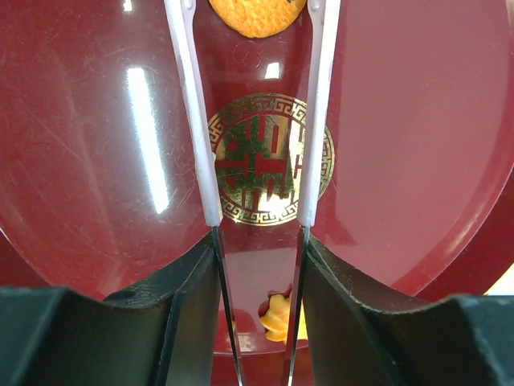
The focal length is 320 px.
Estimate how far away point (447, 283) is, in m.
0.199
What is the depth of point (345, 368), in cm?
6.5
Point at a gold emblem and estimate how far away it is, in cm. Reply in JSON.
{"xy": [255, 132], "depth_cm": 15.1}
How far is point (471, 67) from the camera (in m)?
0.149
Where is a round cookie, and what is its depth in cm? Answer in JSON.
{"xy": [254, 18], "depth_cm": 12.4}
